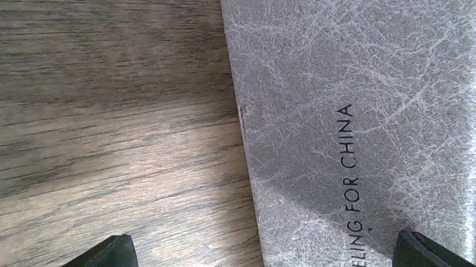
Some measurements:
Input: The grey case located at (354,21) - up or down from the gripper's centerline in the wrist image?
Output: up
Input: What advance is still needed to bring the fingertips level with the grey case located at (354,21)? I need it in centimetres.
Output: about 2.1 cm
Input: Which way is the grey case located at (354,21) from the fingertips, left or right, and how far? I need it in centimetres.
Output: 2.3 cm right
